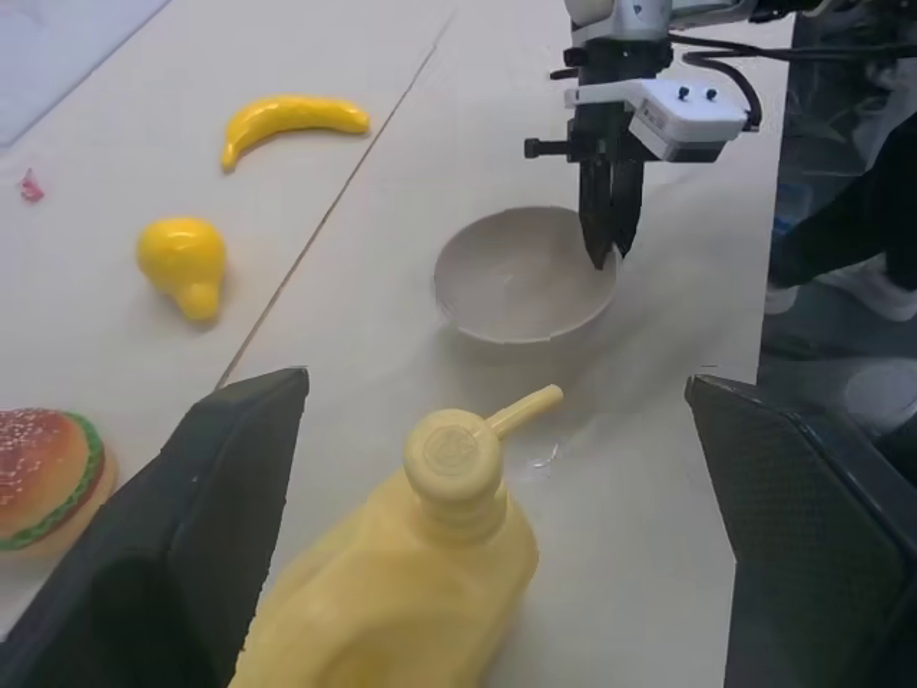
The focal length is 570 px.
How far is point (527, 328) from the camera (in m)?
0.339
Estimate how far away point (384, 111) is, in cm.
52.0
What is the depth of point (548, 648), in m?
0.253
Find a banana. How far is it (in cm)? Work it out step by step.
Position in the image: (262, 118)
Edges: (226, 140), (352, 104)
Size in the image = sqrt((352 - 226)^2 + (140 - 104)^2) = 131 px
True size: about 11.3 cm
Depth = focal length * true size / size in the image = 570 * 11.3 / 131 = 49.2 cm
